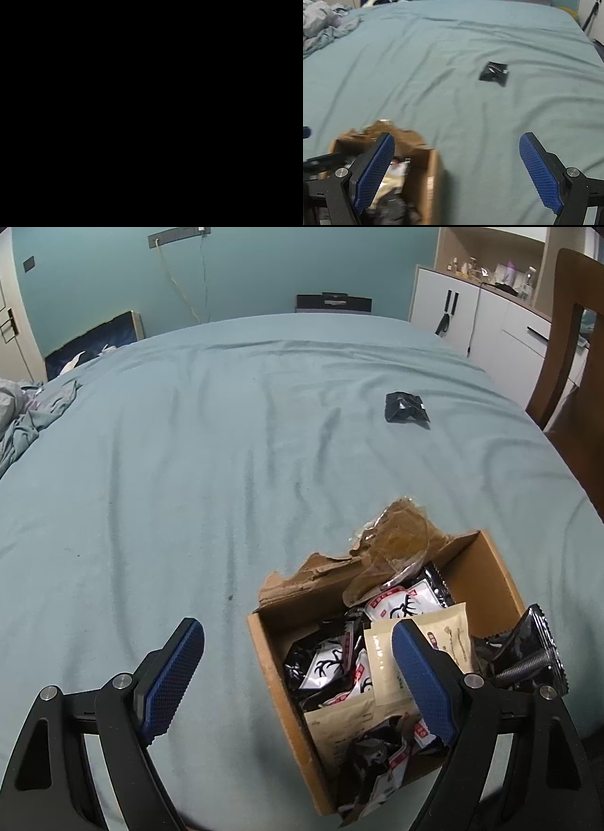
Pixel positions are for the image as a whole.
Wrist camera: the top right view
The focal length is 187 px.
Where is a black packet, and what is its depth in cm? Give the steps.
Pixel: (493, 73)
Opposite edges: (483, 69), (507, 76)
Span in the image = sqrt((507 - 483)^2 + (76 - 69)^2) = 25 px
Physical span ≈ 5.9 cm
Depth = focal length * physical span / span in the image = 187 * 5.9 / 25 = 44.1 cm
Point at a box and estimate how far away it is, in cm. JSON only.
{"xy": [434, 182], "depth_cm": 20.5}
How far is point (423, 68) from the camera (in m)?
0.48
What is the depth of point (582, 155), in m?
0.26
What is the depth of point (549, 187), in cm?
6.8
